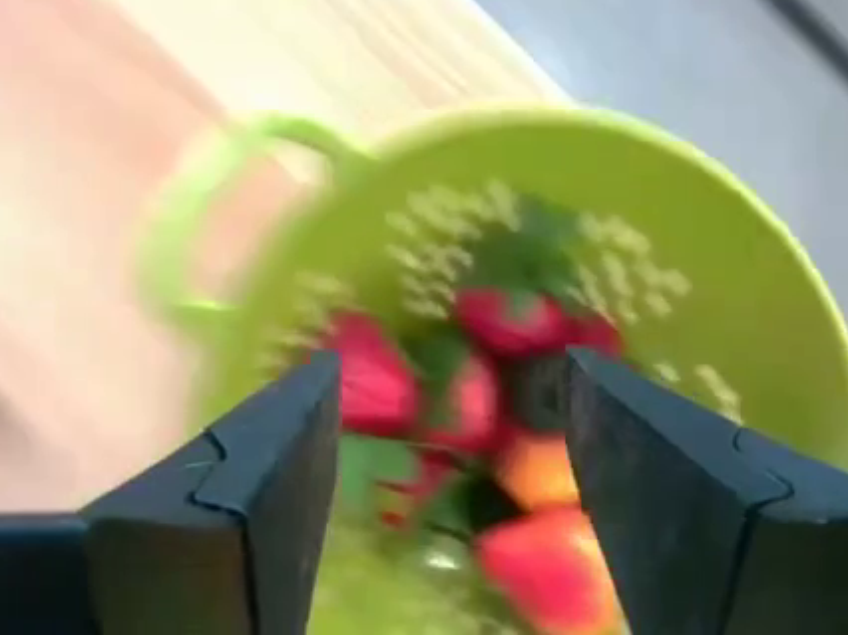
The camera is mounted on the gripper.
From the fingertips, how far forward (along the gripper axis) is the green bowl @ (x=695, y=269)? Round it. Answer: Still 7 cm.
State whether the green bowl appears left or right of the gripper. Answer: Right, judging by the image.
